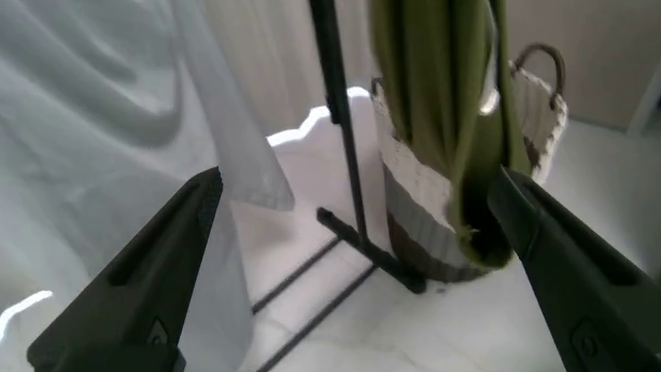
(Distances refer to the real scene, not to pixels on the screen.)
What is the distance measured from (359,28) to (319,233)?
0.848 metres

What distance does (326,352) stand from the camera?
0.810m

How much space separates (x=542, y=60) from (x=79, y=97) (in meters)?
1.362

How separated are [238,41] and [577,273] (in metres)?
1.145

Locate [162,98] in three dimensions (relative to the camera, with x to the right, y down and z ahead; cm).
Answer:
(-21.1, -10.9, 43.1)

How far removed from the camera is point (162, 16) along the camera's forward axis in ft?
1.419

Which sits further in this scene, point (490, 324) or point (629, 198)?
point (629, 198)

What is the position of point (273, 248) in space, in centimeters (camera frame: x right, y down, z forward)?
(-16.8, 18.6, 103.5)

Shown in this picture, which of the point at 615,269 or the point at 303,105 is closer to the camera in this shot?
the point at 615,269

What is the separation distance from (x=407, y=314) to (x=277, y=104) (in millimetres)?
864

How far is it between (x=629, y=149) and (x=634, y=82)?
20.5 centimetres

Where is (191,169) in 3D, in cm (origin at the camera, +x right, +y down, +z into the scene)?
(-18.5, -2.2, 46.0)

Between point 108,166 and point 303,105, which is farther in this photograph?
point 303,105

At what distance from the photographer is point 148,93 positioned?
1.357 feet

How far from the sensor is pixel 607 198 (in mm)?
971

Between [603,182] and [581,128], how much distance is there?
0.862 feet

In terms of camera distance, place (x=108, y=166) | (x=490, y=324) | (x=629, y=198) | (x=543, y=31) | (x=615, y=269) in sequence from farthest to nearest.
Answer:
(x=543, y=31) → (x=629, y=198) → (x=490, y=324) → (x=108, y=166) → (x=615, y=269)

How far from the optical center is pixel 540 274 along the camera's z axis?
0.178 meters

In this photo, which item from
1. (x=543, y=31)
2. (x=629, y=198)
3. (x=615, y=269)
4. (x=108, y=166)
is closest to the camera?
(x=615, y=269)

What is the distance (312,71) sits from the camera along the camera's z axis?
1.344m

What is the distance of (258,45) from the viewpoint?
3.771ft

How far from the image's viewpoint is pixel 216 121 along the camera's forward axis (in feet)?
2.047

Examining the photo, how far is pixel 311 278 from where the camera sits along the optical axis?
94.4 cm
